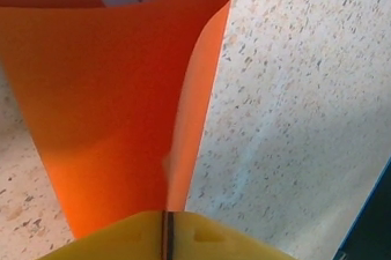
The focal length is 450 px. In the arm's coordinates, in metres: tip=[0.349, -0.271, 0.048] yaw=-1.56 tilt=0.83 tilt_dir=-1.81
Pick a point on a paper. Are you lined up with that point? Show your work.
Paper: at (117, 94)
Where the gripper would land if lowered straight down: (70, 153)
Gap right in the picture ~ 0.015 m
Gap up in the picture ~ 0.011 m
Picture right, in the arm's axes = (cos(yaw), sin(yaw)) = (cos(-1.56), sin(-1.56)) = (0.011, -1.000)
Picture up, in the arm's axes = (-sin(yaw), cos(yaw)) = (1.000, 0.011)
Move = gap right * picture right + gap up * picture up = 0.015 * (0.011, -1.000) + 0.011 * (1.000, 0.011) = (0.011, -0.015) m
Target = tip + move = (0.349, -0.271) + (0.011, -0.015) = (0.360, -0.286) m
Distance to move = sqrt(0.011**2 + (-0.015)**2) = 0.019 m
Lined up (within 0.02 m)? 0.019 < 0.02, so yes
